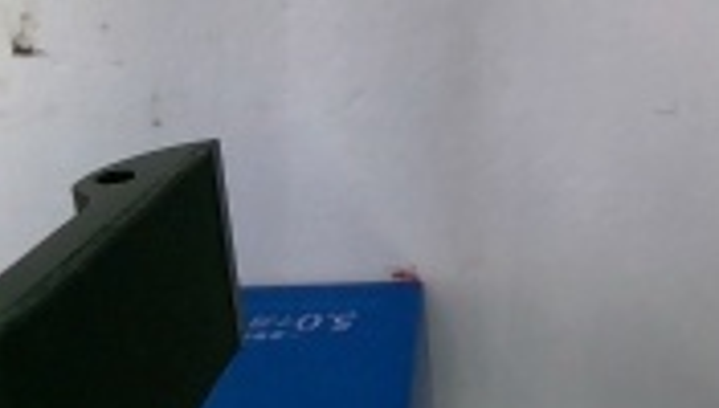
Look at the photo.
Query: Compute the depth of pixel (402, 104) in camera coordinates. (in inches) Return JSON.
Result: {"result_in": 11.3}
Query: Less than 15 inches between the lens and pixel (263, 71)? Return JSON.
Result: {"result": true}
Query: From this vantage point, how far off is pixel (292, 295)? (in inches) Return JSON.
Result: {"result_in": 11.9}
Query: From where this photo was taken, how far away is pixel (26, 14)? (in inches) Return JSON.
Result: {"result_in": 11.5}
Query: Not the pixel distance, the real one: how far is pixel (545, 112) from pixel (288, 153)? (in inches) Return JSON.
Result: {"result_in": 3.3}
Query: What's the depth to pixel (545, 112)? (in inches) Return JSON.
Result: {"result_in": 11.2}
